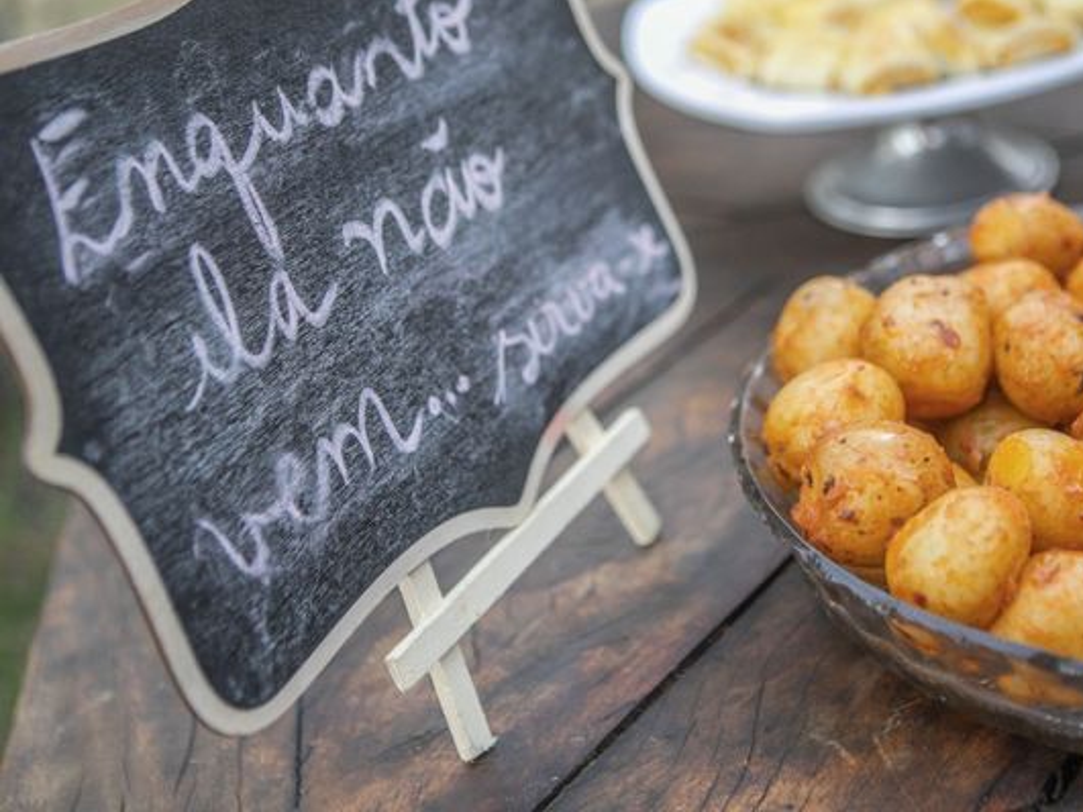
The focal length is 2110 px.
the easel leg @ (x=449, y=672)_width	0.011 m
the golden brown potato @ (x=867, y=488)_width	0.034 m
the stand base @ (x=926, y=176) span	0.117 m
